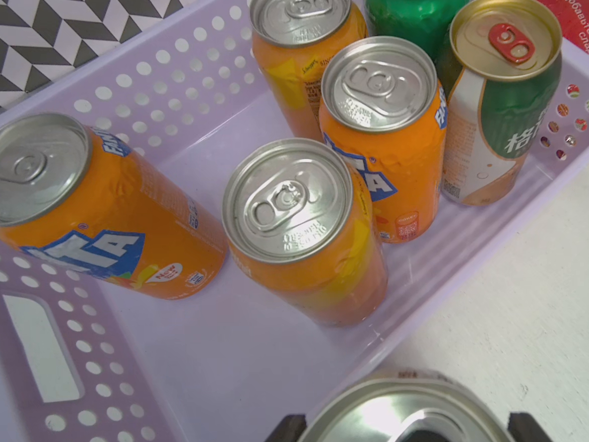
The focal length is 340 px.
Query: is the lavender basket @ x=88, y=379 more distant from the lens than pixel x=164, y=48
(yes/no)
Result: no
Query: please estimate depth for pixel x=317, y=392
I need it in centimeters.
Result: around 22.4 cm
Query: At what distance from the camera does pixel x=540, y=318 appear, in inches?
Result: around 7.6 in
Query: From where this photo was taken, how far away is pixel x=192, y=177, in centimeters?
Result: around 32.1 cm
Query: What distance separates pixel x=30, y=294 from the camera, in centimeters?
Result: around 24.0 cm
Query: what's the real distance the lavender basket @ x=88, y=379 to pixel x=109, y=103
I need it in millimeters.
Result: around 168 mm
